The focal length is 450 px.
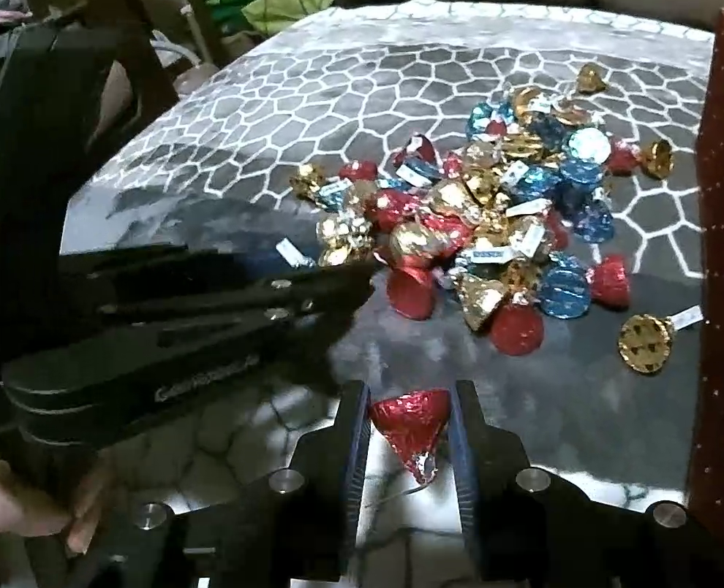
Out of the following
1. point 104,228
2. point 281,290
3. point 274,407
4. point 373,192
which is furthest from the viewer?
point 104,228

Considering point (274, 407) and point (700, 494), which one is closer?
point (700, 494)

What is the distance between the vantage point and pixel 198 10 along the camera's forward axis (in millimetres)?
1091

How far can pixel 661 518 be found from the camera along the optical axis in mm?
60

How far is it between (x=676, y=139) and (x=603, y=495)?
0.22m

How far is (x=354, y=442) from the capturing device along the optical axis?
0.310 feet

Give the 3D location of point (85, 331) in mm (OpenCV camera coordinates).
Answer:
(-77, 11, 109)

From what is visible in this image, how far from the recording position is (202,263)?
18.8cm

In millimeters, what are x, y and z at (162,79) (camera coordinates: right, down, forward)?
(-450, -466, 848)

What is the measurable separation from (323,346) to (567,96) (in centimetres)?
23.7

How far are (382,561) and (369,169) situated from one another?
19.0 cm

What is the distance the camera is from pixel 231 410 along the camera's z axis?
0.596 feet

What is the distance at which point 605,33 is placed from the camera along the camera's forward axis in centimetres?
32.8

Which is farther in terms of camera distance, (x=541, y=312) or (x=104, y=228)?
(x=104, y=228)

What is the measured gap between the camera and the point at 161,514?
0.07 metres

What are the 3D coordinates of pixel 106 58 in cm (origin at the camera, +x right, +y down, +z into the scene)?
(-6.2, -5.4, 8.3)

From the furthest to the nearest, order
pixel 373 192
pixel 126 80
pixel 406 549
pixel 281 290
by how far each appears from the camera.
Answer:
pixel 126 80, pixel 373 192, pixel 281 290, pixel 406 549

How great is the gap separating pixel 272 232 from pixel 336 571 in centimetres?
20.3

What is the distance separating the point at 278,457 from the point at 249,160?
0.22 metres

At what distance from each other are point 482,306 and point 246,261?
0.10m

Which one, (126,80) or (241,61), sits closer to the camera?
(241,61)

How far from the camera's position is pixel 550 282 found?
167 mm

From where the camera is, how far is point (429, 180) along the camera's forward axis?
0.670 ft
